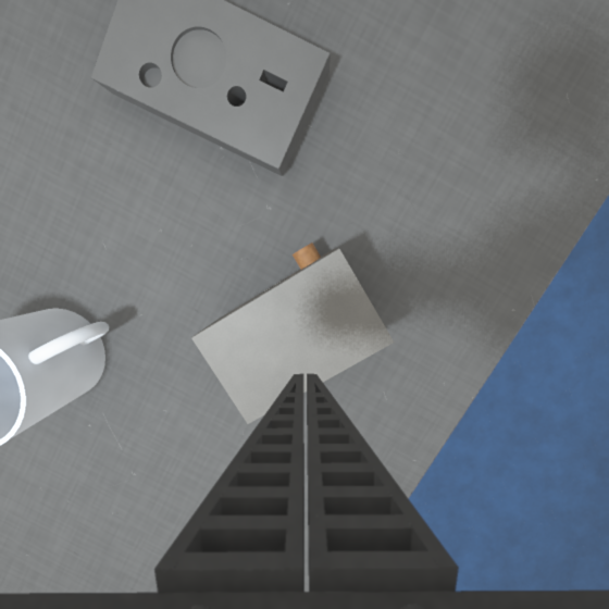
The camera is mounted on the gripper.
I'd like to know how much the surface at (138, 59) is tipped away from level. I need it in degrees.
1
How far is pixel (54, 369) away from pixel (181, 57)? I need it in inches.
9.7
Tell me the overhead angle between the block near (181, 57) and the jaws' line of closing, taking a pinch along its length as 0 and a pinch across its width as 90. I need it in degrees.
26
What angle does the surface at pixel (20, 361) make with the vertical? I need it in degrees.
1
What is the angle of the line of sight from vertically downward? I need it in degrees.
9
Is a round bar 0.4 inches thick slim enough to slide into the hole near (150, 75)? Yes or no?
Yes
